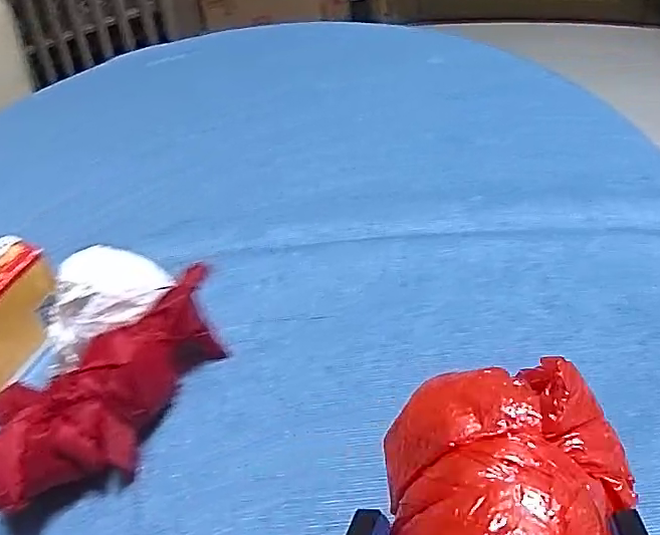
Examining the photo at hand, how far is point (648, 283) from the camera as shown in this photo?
24.6 centimetres

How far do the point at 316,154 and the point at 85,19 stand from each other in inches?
79.68

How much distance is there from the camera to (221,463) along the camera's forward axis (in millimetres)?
221

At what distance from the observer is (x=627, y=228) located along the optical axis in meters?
0.279

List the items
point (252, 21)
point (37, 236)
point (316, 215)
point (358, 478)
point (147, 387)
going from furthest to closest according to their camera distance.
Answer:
point (252, 21)
point (37, 236)
point (316, 215)
point (147, 387)
point (358, 478)

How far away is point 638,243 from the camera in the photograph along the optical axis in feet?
0.882

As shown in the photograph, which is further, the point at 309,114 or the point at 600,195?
the point at 309,114

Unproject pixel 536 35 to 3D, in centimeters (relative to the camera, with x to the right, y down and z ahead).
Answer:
(76.5, -95.3, 225.4)

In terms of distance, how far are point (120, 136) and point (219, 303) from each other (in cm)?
27.2

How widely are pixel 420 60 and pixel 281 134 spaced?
151 mm

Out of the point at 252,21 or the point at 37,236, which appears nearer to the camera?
the point at 37,236

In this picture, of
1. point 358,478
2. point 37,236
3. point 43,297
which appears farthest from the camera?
point 37,236

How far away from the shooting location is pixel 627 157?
0.332 metres

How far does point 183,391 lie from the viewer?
253 mm

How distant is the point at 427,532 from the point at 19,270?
0.249m

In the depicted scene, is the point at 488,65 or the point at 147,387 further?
the point at 488,65

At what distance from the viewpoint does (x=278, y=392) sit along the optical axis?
24.2 centimetres

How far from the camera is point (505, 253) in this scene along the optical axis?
0.279 metres

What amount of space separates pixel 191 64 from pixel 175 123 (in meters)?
0.151

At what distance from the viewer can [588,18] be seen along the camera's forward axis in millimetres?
2343

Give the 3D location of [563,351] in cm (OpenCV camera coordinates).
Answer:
(9.0, 3.2, 22.6)

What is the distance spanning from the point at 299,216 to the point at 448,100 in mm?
158

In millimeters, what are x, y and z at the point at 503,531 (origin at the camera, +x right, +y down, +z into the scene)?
(28, 45, 95)
